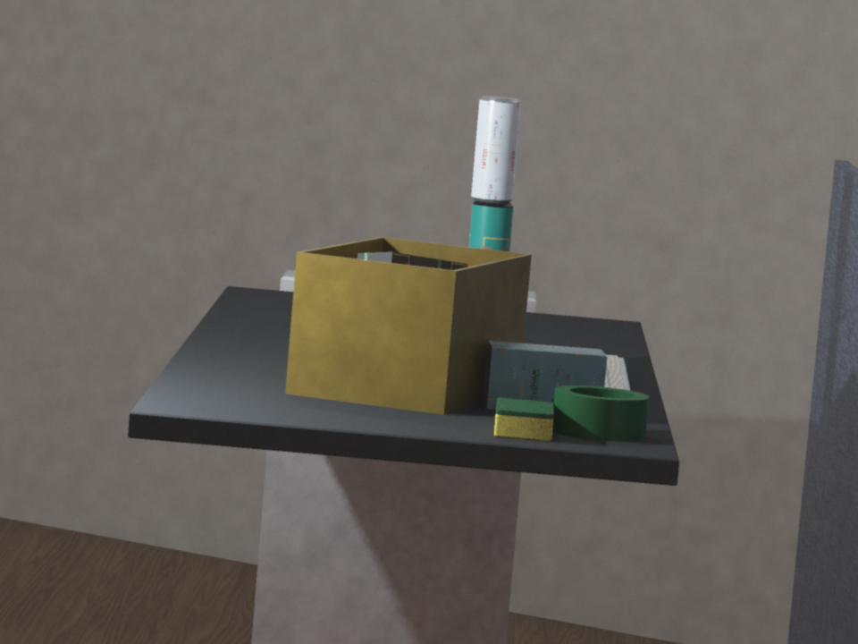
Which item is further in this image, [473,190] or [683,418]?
[683,418]

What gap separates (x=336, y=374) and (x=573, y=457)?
0.37 metres

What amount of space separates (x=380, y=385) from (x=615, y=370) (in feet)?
1.61

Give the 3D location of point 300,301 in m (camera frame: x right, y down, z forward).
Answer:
(-0.152, -0.024, 4.373)

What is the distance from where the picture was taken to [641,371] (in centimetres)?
489.0

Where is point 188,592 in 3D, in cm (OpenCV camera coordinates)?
(-51.9, 58.2, 793.2)

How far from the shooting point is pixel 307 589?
19.152 ft

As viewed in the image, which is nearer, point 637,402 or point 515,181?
point 637,402

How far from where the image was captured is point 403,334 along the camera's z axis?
14.221 feet

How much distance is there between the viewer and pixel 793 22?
7627mm

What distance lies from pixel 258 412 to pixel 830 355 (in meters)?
1.29

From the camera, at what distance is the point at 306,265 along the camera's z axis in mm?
4367

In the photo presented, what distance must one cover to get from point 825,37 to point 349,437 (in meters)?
3.65

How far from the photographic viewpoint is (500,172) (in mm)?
4702

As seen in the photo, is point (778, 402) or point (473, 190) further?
point (778, 402)

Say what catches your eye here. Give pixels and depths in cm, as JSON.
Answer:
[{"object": "box", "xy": [538, 370], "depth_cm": 440.2}, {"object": "can", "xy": [496, 149], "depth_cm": 469.8}]

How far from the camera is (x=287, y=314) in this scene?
5196 mm

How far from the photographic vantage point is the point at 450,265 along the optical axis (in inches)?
177.39
